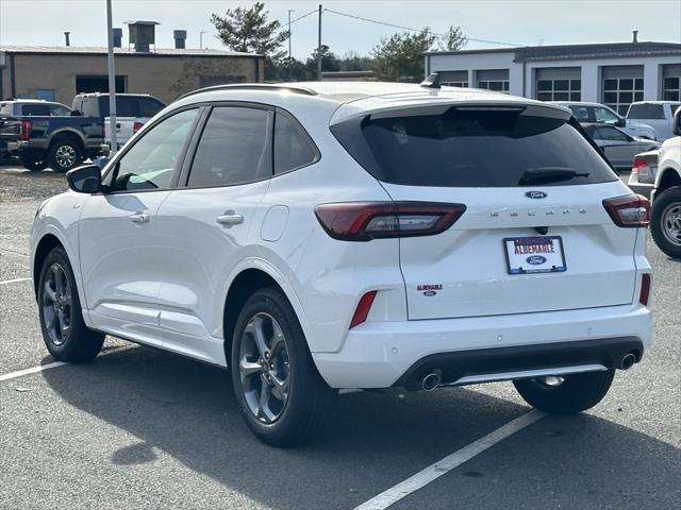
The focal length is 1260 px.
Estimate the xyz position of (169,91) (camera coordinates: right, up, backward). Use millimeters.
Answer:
(-7404, 7081, -54500)

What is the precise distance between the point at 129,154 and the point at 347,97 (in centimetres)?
194

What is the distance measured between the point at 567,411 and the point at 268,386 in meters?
1.73

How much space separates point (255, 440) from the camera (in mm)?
6266

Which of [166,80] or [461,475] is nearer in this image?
[461,475]

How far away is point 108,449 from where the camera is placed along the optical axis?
611 centimetres

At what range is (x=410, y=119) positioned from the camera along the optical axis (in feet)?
19.1

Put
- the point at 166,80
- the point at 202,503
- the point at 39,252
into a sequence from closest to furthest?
the point at 202,503 < the point at 39,252 < the point at 166,80

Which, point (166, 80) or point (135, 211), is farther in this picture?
point (166, 80)

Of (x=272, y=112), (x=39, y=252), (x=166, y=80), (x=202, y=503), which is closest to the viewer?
(x=202, y=503)

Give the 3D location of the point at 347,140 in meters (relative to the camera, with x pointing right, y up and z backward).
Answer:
(0.03, 0.53, -5.83)

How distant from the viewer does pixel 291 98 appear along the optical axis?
632 cm

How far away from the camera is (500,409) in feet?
22.9

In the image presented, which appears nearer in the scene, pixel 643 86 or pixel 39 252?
pixel 39 252

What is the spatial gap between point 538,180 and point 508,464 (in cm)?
134

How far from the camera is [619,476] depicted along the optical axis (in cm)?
570

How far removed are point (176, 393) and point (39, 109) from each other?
26.8m

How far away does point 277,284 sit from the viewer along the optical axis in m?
5.98

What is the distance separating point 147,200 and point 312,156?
57.9 inches

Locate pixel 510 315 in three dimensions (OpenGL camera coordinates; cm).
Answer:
(76, -27, -566)

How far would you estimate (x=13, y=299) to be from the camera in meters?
10.9

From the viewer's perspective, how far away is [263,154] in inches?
250

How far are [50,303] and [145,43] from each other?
159 ft
